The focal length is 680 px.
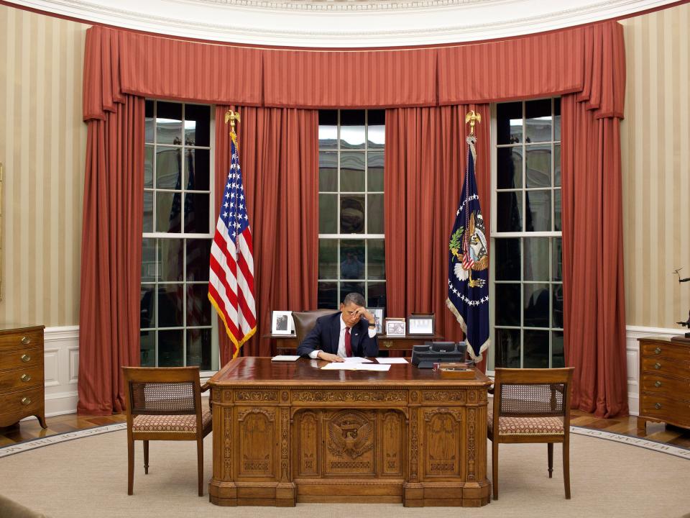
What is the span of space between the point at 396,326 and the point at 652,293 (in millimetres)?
2438

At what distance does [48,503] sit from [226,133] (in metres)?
4.11

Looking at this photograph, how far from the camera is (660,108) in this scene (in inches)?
250

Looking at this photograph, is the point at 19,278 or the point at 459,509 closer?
the point at 459,509

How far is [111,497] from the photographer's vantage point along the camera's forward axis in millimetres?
4223

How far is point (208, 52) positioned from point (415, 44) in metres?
2.19

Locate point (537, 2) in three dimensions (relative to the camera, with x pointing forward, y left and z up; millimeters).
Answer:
(6879, -1958, 2600)

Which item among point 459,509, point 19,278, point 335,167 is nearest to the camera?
point 459,509

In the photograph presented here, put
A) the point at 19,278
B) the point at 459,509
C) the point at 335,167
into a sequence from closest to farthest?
the point at 459,509
the point at 19,278
the point at 335,167

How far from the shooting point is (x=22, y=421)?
20.2 feet

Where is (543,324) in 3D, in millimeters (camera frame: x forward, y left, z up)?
(7059, -2069, -677)

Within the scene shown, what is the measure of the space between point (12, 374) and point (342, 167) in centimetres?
383

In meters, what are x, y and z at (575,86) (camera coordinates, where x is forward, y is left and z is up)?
(6.62, -2.25, 1.68)

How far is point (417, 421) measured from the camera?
411 cm

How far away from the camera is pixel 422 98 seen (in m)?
7.10

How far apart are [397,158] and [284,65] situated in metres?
1.54

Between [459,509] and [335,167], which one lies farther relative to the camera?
[335,167]

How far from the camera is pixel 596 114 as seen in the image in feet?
21.4

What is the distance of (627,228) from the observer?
6559 mm

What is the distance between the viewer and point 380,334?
6.62 metres

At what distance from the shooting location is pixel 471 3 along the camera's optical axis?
7102 millimetres

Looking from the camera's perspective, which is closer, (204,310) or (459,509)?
(459,509)

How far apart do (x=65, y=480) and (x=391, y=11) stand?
18.0 feet
